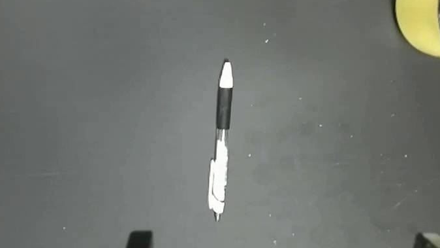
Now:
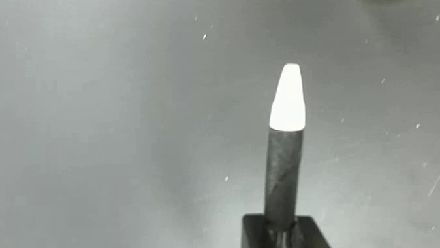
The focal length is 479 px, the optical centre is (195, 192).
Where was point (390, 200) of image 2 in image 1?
[364, 203]
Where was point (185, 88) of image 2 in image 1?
[240, 77]
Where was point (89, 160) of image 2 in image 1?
[148, 113]
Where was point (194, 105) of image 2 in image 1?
[242, 93]
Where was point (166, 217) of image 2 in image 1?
[195, 172]
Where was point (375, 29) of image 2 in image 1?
[402, 73]
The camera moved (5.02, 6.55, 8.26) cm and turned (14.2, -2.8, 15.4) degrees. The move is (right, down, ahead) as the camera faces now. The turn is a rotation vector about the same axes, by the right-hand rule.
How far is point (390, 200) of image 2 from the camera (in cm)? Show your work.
Match in image 1: (364, 203)
Lens distortion: small
Without the rotation = (364, 203) rotated by (-14.2, 2.8, -15.4) degrees = (408, 273)
Parallax in y = 273 − 200 = 73 px
Pixels from centre = 273 − 192 = 81 px
Depth = (focal length × move down − pixels from centre × move ahead) ÷ parallax = (479 × 6.55 − 81 × 8.26) ÷ 73 = (3137.45 − 669.06) ÷ 73 = 2468.39 ÷ 73 = 33.8 cm
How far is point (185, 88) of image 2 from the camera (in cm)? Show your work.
Match in image 1: (240, 77)
Lens distortion: small
Without the rotation = (240, 77) rotated by (-14.2, 2.8, -15.4) degrees = (246, 186)
Parallax in y = 186 − 88 = 98 px
Pixels from centre = 186 − 192 = -6 px
Depth = (focal length × move down − pixels from centre × move ahead) ÷ parallax = (479 × 6.55 − (-6) × 8.26) ÷ 98 = (3137.45 − (-49.56)) ÷ 98 = 3187.01 ÷ 98 = 32.5 cm
